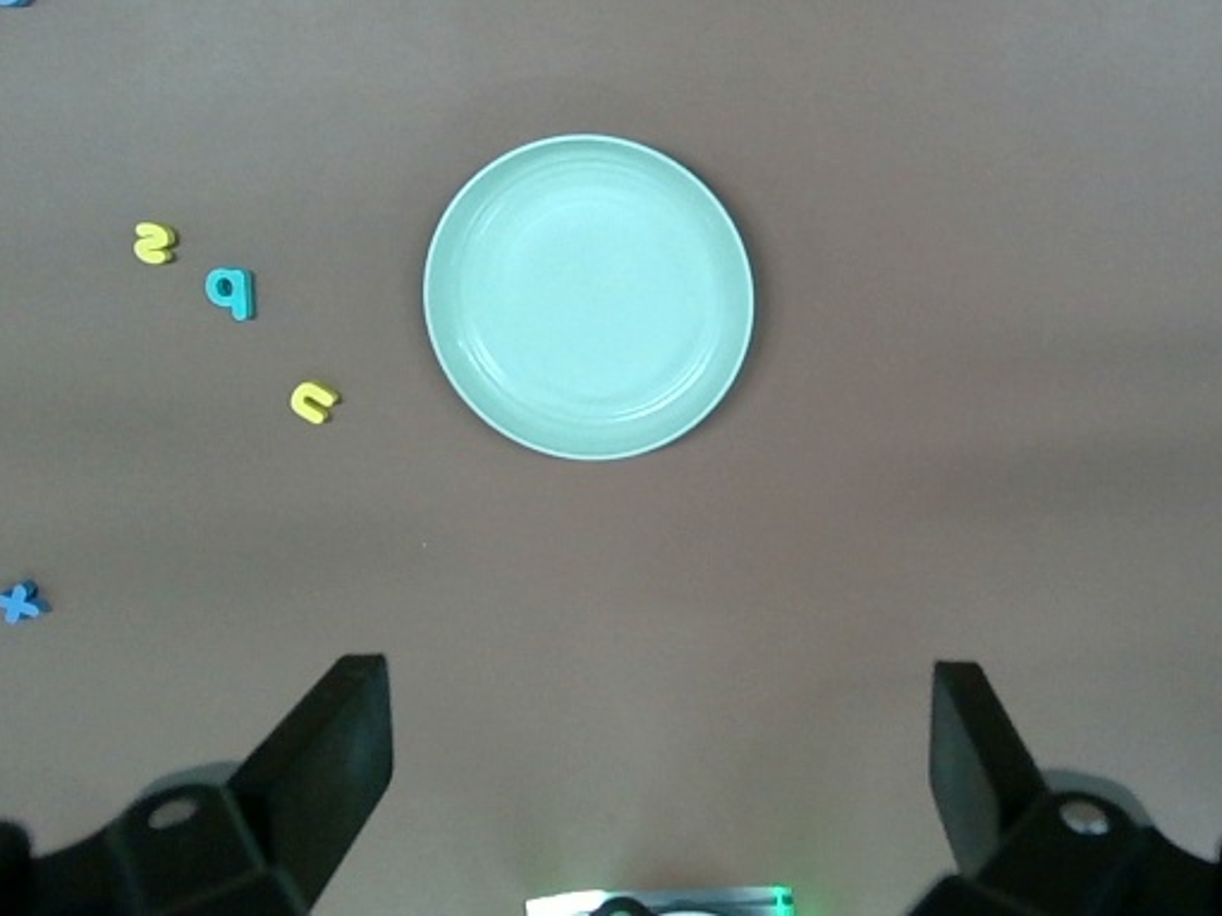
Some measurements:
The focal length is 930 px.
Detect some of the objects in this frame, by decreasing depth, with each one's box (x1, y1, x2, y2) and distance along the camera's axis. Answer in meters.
yellow plastic letter: [289, 380, 342, 426]; 0.591 m
blue plastic letter: [206, 268, 256, 323]; 0.579 m
turquoise plate: [423, 134, 753, 459]; 0.576 m
yellow plastic letter: [134, 222, 179, 265]; 0.568 m

